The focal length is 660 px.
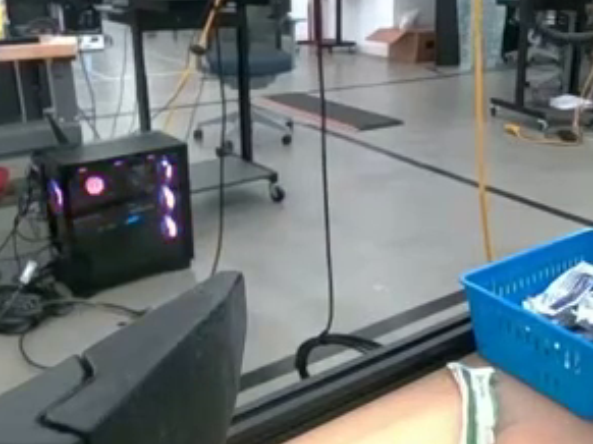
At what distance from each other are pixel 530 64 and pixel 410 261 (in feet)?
9.854

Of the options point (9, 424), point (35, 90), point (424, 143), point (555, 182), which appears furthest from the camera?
point (424, 143)

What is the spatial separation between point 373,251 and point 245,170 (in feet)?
2.502

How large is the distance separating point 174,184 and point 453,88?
10.116 feet

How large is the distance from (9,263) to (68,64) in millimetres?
741

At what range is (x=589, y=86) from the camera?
380.1cm

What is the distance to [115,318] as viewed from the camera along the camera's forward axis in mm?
2141

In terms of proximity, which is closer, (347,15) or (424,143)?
(424,143)

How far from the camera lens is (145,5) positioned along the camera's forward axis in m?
2.557

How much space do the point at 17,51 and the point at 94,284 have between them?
796 millimetres

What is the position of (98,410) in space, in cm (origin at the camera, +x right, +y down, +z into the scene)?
(-1.9, 1.8, 6.6)

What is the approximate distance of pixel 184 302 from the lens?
9.5cm

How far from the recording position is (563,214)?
262.4cm

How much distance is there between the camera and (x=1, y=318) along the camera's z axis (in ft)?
6.974

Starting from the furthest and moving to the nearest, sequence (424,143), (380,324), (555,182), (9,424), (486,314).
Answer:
(424,143)
(555,182)
(380,324)
(486,314)
(9,424)

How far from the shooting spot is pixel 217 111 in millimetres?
3882

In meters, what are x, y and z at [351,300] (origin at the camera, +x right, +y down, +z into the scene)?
(0.182, 0.251, 2.144)

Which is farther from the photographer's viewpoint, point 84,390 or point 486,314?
point 486,314

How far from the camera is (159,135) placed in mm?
2425

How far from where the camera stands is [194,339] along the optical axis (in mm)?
86

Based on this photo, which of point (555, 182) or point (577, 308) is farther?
point (555, 182)

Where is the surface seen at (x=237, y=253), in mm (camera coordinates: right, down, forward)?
(-213, 114, 2510)

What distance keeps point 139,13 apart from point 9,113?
62.0 cm
